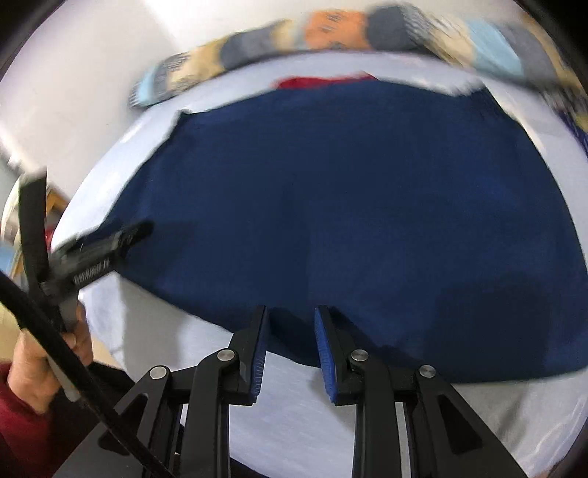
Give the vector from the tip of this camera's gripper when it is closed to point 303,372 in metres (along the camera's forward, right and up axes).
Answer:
(0.007, 0.007, -0.044)

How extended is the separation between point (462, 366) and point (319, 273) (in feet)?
0.408

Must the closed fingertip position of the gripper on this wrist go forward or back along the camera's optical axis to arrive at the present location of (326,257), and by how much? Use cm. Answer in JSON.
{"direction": "forward", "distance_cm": 3.8}

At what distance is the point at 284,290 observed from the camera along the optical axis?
168 mm

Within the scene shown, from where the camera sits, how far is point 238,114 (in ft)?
0.917

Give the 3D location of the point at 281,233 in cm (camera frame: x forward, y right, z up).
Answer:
(18.8, -0.8, 1.7)

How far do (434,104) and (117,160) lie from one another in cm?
84.6

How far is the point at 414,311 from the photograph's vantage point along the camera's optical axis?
0.129 m

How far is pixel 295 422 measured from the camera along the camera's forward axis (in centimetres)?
11.9

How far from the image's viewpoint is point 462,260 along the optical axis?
127mm

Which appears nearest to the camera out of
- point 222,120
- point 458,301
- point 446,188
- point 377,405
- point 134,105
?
point 377,405

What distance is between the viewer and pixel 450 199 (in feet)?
0.487

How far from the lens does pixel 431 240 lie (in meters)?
0.143

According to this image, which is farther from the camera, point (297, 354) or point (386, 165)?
point (386, 165)

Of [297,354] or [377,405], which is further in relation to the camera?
[297,354]

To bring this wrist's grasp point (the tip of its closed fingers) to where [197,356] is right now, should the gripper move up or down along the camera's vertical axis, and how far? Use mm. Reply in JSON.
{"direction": "down", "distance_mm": 50}

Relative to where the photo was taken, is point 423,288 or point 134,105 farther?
point 134,105

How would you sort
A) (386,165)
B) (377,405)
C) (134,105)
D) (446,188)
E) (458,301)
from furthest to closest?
(134,105), (386,165), (446,188), (458,301), (377,405)

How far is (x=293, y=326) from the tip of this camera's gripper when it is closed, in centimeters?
2.8

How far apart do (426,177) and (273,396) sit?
211mm

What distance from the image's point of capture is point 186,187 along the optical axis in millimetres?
246

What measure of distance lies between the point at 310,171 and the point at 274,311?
129 millimetres

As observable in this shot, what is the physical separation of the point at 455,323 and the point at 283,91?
0.346m

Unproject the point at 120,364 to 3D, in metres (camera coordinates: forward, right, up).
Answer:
(0.183, -0.199, -0.130)

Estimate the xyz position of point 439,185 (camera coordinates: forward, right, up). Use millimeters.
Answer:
(156, 128, 58)

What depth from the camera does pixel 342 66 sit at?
0.359 metres

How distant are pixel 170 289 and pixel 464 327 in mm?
252
